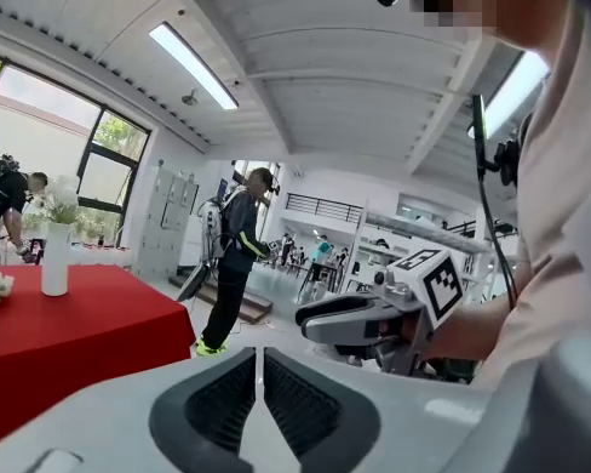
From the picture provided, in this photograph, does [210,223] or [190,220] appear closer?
[210,223]

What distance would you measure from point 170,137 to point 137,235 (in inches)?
74.16

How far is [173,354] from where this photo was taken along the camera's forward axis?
0.500 m

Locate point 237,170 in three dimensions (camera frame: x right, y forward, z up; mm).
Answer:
(-1529, 4765, 1847)

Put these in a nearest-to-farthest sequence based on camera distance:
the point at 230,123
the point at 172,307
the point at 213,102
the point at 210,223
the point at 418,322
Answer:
1. the point at 418,322
2. the point at 172,307
3. the point at 210,223
4. the point at 213,102
5. the point at 230,123

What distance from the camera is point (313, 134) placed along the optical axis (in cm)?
269.3

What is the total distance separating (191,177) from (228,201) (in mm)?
2372

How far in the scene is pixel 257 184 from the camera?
135.3 centimetres

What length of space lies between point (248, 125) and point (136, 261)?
2.857 meters

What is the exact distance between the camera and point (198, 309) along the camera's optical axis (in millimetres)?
2208

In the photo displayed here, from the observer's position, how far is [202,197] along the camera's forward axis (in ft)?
12.388

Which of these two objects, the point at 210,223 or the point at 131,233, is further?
the point at 131,233

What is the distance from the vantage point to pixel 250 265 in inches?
51.00

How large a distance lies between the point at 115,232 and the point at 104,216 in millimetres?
355

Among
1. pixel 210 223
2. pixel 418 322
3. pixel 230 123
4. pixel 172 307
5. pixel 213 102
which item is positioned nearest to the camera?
pixel 418 322

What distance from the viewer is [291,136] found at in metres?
2.850

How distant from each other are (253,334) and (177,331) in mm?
1669

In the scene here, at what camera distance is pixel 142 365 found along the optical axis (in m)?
0.367

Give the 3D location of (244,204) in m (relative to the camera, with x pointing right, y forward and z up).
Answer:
(-0.344, 1.205, 0.224)

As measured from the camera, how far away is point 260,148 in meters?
3.210

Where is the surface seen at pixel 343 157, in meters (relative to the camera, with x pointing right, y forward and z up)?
(0.797, 2.934, 1.300)

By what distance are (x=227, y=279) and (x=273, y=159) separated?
255.9 cm

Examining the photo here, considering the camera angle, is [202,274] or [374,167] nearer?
[202,274]
